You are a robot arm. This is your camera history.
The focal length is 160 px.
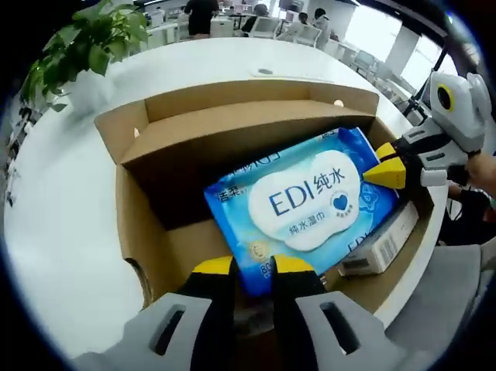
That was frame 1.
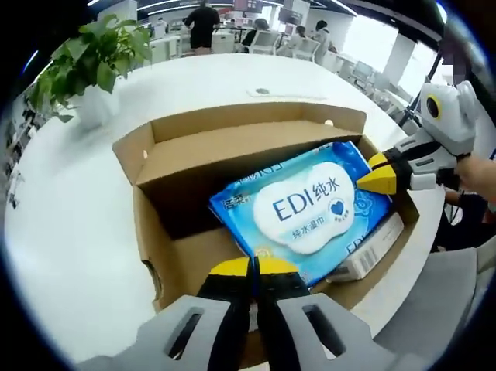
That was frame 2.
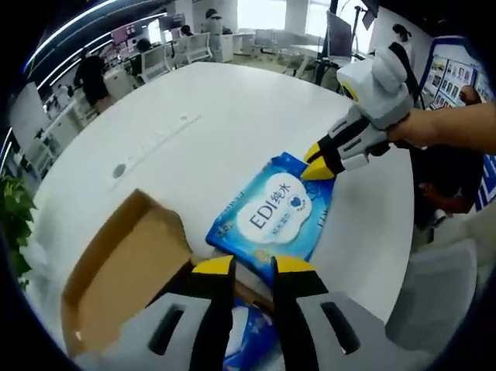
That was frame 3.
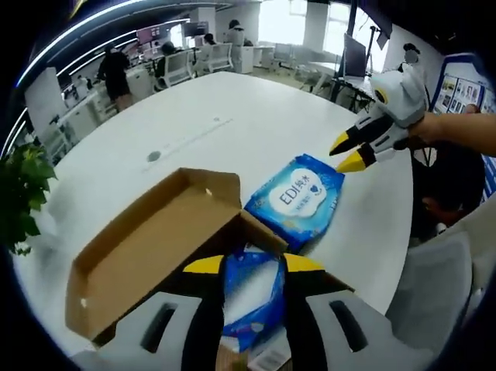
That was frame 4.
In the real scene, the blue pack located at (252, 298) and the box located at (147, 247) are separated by 151 millimeters, point to point.
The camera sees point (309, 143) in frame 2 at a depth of 166 millimeters.
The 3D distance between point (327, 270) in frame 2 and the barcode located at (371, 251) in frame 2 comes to 55 millimeters.
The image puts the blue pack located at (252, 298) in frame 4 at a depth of 150 millimeters.
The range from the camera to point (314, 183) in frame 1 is 134 millimeters.
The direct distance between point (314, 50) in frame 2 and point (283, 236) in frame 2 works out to 3420 millimeters.
